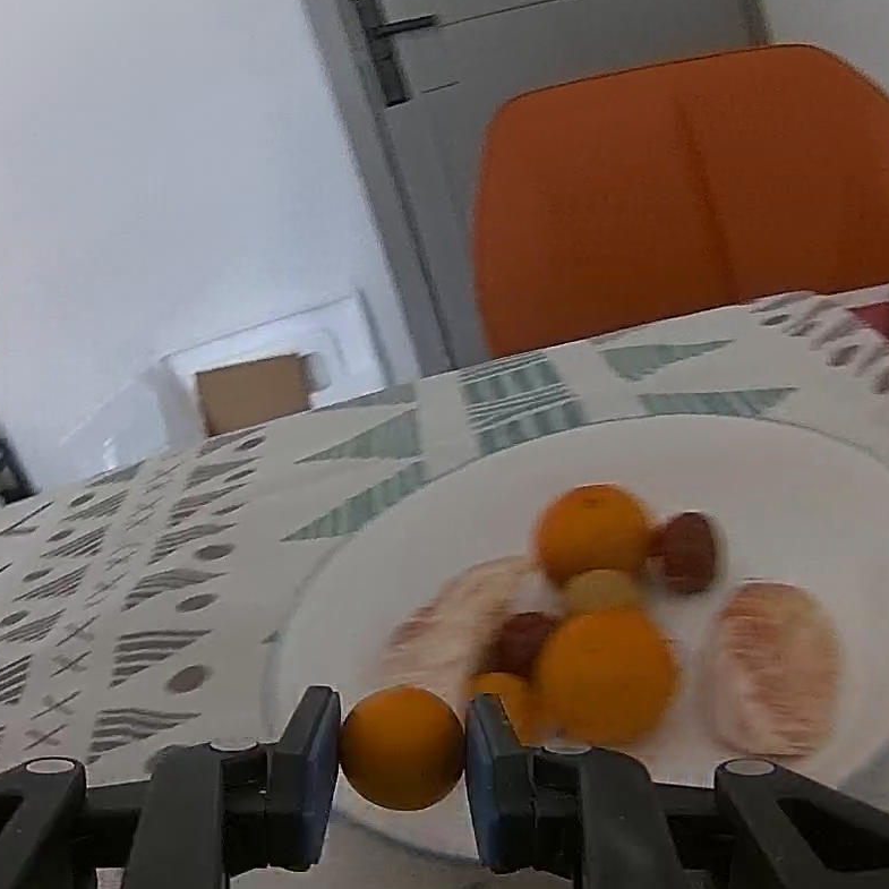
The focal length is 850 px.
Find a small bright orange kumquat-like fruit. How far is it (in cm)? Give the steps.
Pixel: (402, 748)
Opposite edges: (401, 686), (401, 811)
Size in pixels = 811 - 686 = 125 px
True size ≈ 1.9 cm
Distance = focal length × true size / size in pixels = 850 × 1.9 / 125 = 12.9 cm
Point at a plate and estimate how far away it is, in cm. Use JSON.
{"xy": [351, 598], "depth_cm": 29.0}
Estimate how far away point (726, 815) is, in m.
0.082
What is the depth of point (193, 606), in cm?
36.9
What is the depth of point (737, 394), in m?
0.394
